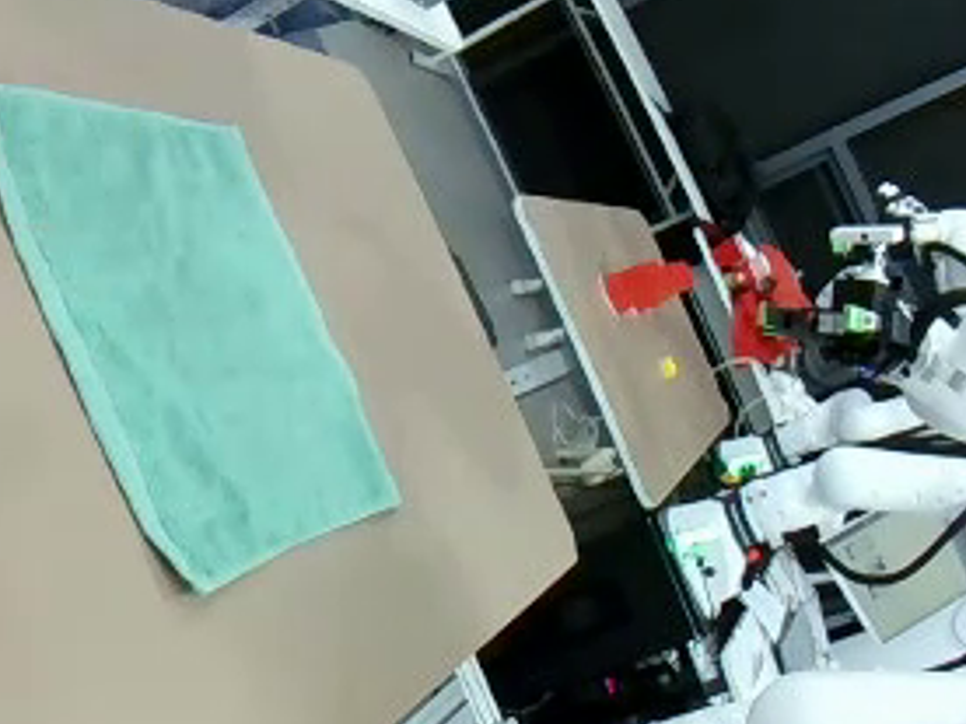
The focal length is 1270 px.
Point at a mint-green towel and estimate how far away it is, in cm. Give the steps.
Position in the image: (215, 386)
Edge pixels: (86, 103), (290, 548)
Apparent size = sqrt((290 - 86)^2 + (548 - 103)^2) = 490 px
True size ≈ 32.6 cm
Depth = focal length * true size / apparent size = 1270 * 32.6 / 490 = 84.5 cm
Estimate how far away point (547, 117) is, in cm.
448.0
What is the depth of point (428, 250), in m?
1.283
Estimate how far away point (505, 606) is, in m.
1.105
